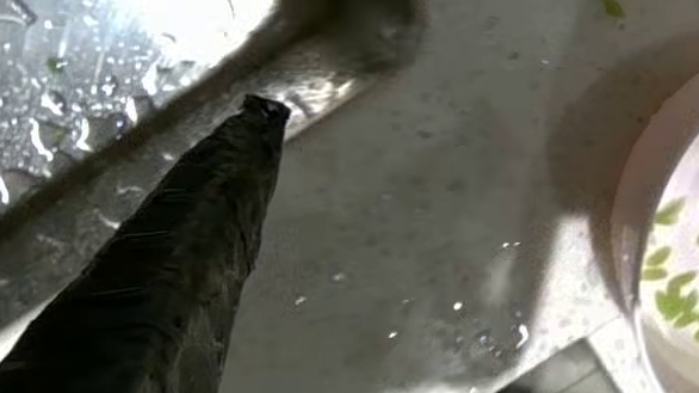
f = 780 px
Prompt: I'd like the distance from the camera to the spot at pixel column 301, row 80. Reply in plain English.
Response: Looks like 22.4 cm.

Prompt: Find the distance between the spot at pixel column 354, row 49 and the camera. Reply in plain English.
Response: 22.1 cm.

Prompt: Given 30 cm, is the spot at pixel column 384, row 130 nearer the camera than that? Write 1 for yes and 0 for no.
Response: 1

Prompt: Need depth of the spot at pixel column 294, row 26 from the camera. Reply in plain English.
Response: Its depth is about 22.4 cm.

